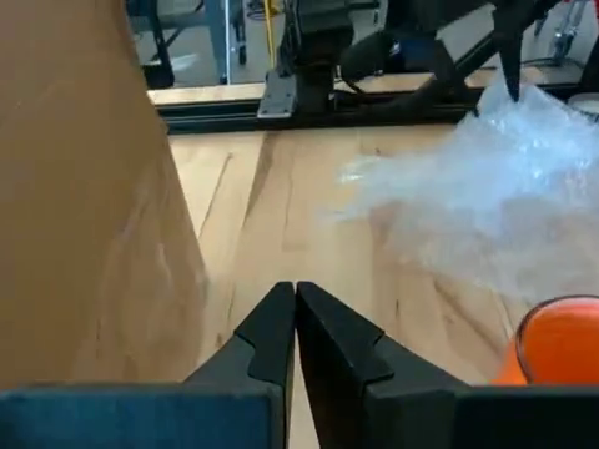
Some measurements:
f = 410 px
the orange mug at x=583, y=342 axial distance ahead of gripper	84 millimetres
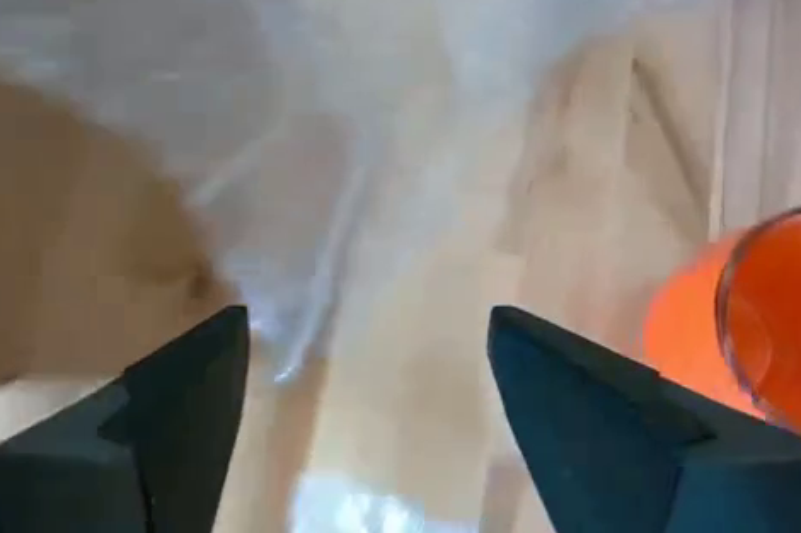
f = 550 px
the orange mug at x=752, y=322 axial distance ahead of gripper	142 millimetres
